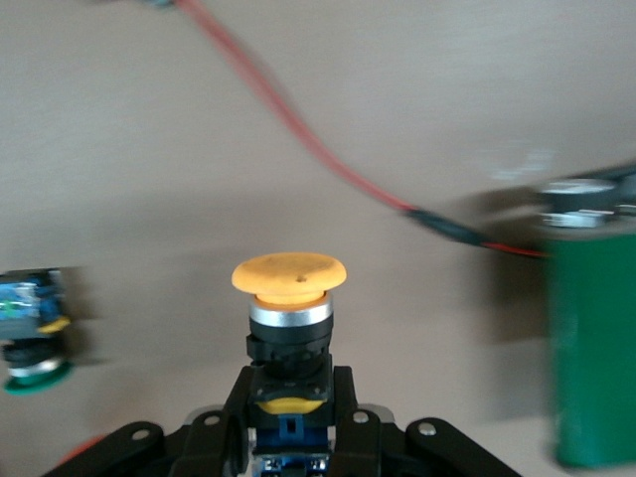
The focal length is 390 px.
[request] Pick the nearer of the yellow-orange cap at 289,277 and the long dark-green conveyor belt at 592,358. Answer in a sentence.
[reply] Of the yellow-orange cap at 289,277 and the long dark-green conveyor belt at 592,358, the camera is closer to the yellow-orange cap.
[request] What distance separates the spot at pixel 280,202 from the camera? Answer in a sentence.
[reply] The spot at pixel 280,202 is at a depth of 26 centimeters.
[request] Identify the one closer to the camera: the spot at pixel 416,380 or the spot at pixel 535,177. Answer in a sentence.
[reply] Comparing the spot at pixel 416,380 and the spot at pixel 535,177, the smaller distance from the camera belongs to the spot at pixel 535,177.
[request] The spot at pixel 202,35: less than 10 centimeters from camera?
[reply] No.
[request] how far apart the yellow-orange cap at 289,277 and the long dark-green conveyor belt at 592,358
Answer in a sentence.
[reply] The real-world distance between the yellow-orange cap at 289,277 and the long dark-green conveyor belt at 592,358 is approximately 19 centimeters.
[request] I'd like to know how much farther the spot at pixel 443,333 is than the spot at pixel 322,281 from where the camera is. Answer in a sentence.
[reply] The camera's distance to the spot at pixel 443,333 is greater than its distance to the spot at pixel 322,281 by 15 centimeters.
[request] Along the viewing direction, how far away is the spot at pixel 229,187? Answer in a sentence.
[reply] The camera's distance to the spot at pixel 229,187 comes out to 25 centimeters.
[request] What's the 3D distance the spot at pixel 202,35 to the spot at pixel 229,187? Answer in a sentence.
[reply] The spot at pixel 202,35 and the spot at pixel 229,187 sit about 9 centimeters from each other.
